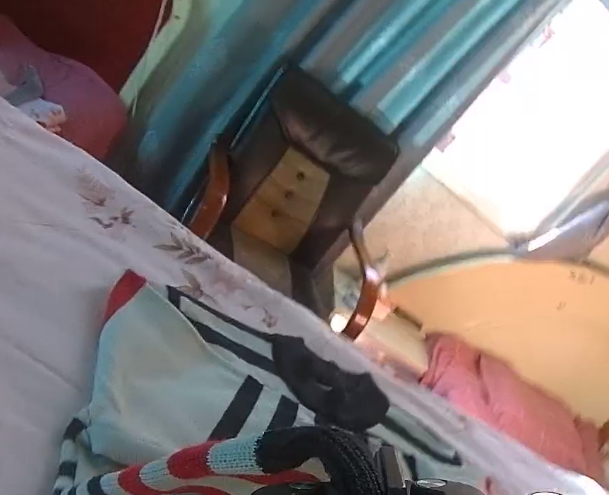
depth at the point at [302, 224] (feet) = 5
the point at [418, 318] depth from viewpoint (feet) = 7
distance camera to the point at [166, 62] (feet) = 5
further back: the point at [262, 221] or the point at [413, 236] = point at [413, 236]
nearer item, the point at [408, 116] vs the point at [13, 378] = point at [13, 378]
the point at [13, 378] to the point at [408, 116] straight line (feet) = 5
